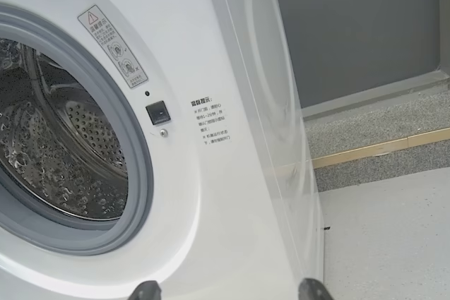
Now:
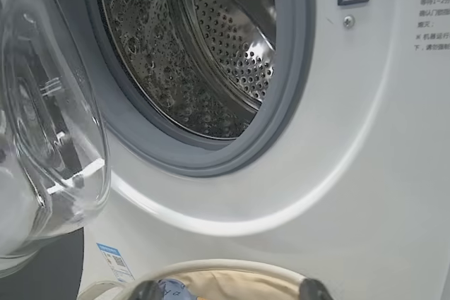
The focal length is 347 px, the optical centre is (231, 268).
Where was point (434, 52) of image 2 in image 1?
[216, 143]
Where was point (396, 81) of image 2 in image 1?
[203, 163]
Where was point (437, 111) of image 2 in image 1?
[235, 176]
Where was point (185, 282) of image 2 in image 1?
out of view
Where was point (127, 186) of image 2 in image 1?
[48, 278]
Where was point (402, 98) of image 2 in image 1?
[211, 172]
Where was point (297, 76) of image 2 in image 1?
[145, 170]
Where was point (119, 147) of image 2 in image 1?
[30, 249]
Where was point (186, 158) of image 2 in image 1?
[86, 242]
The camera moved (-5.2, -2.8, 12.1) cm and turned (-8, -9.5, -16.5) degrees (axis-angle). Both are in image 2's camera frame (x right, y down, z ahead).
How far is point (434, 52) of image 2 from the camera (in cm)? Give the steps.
Match in image 1: (216, 143)
Lens distortion: too large to triangulate
Estimated depth ≈ 24.5 cm
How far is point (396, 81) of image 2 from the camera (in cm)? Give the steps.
Match in image 1: (203, 163)
Lens distortion: small
Corrected for the turn = (203, 163) rotated by (8, 9.5, 16.5) degrees = (300, 111)
Shift in x = 300 - 396 = -96 px
Pixels from centre = 300 - 231 = 69 px
Depth = (focal length × move right - pixels from centre × move ahead) / shift = (347 × (-5.2) - 69 × 12.1) / (-96) = (-1804.4 - 834.9) / (-96) = -2639.3 / (-96) = 27.5 cm
